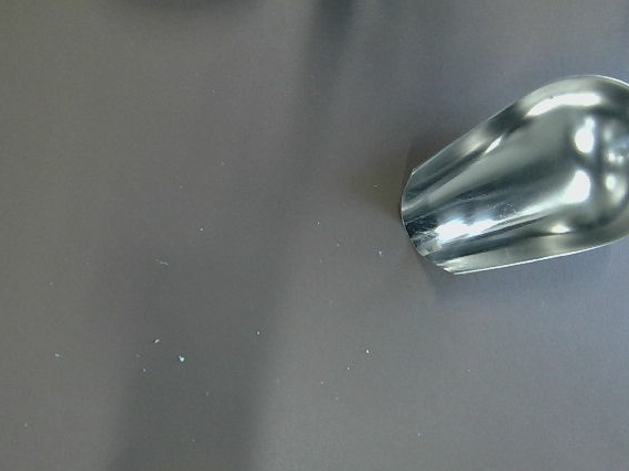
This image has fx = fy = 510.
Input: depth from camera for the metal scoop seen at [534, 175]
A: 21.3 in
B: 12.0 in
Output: B
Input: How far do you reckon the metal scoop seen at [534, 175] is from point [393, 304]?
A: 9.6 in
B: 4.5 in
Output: B
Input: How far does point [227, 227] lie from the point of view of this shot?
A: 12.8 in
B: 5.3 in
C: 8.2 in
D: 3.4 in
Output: A
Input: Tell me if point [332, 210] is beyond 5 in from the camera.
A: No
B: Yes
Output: B
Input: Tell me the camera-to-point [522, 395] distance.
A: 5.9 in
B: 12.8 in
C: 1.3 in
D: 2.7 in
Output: B
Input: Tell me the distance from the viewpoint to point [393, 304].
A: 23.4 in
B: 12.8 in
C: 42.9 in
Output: B
